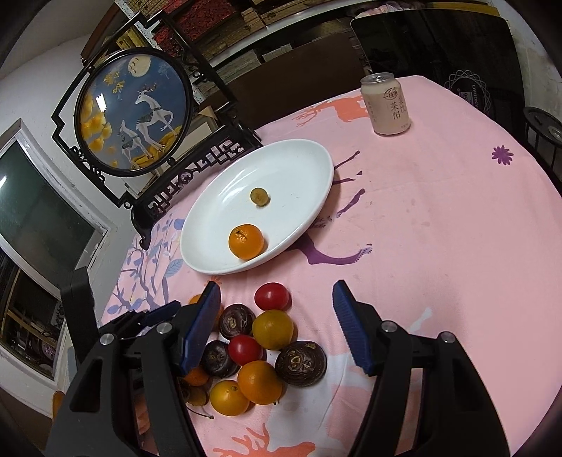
**Question:** Checking: how far is the tablecloth at column 439, row 246 from the surface at column 247, row 167 (millimeters)?
**Answer:** approximately 338 millimetres

**Question:** how far away is the surface at column 385, row 183 from the camera in this shot
Report lengths in millimeters.
**Answer:** approximately 229 millimetres

**Question:** is the tablecloth at column 439, row 246 nearer to camera compared to the surface at column 157, row 336
True or false?
**Answer:** false

**Question:** What is the depth value of the surface at column 417, row 72 (millimeters)?
**Answer:** approximately 632 millimetres

